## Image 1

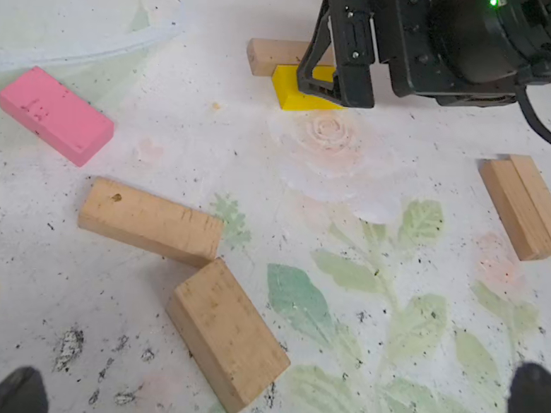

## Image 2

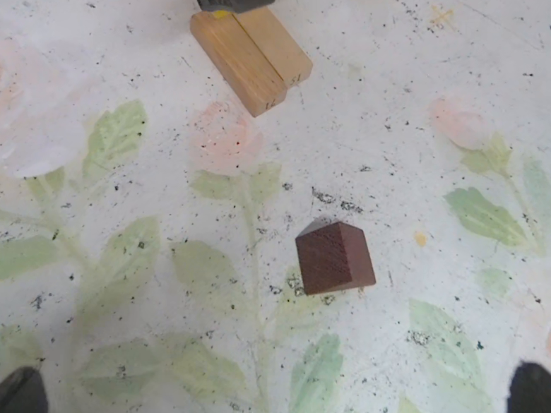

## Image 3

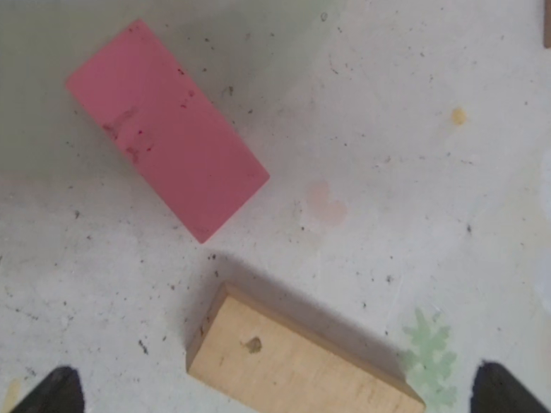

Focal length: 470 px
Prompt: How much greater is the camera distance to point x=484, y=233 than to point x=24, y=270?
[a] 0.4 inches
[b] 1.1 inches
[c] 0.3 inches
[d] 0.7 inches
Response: [b] 1.1 inches

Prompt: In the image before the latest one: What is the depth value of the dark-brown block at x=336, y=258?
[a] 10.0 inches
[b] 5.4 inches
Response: [a] 10.0 inches

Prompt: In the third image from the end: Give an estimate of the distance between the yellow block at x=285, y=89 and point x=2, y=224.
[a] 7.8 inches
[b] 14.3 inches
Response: [a] 7.8 inches

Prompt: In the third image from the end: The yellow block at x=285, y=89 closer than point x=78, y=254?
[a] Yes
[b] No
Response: [b] No

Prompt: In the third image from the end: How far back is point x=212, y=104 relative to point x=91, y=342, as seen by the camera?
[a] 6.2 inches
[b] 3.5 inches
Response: [b] 3.5 inches

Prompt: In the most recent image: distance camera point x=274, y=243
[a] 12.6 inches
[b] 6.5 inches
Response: [b] 6.5 inches

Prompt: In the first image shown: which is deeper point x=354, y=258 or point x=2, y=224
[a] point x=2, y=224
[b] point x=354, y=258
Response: [b] point x=354, y=258

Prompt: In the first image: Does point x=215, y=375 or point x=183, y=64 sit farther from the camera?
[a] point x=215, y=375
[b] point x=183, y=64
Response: [b] point x=183, y=64

